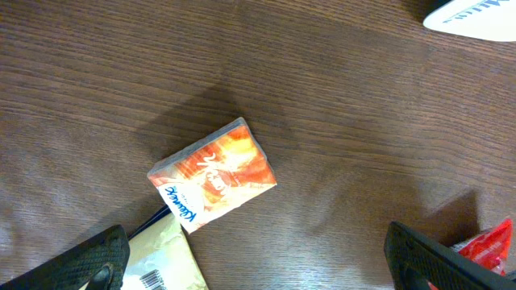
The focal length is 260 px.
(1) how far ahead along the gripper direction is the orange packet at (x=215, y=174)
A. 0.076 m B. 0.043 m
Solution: A
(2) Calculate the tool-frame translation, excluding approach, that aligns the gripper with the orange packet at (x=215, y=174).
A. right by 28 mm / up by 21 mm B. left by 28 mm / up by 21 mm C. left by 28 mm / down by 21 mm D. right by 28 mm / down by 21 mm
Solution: C
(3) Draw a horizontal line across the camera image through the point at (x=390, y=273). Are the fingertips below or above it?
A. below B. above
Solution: B
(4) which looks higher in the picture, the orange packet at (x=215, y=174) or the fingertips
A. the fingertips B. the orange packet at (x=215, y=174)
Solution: B
